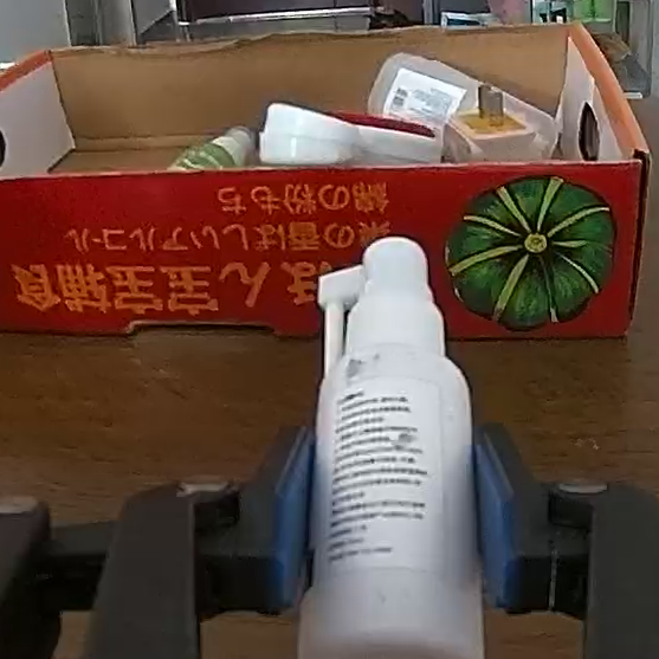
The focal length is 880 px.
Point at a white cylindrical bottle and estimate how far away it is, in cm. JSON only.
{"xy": [392, 609], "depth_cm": 10.2}
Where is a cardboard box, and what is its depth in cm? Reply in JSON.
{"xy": [31, 204], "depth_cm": 30.2}
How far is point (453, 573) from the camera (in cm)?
10.9
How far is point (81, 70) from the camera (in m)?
0.510
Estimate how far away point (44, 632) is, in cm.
8.0
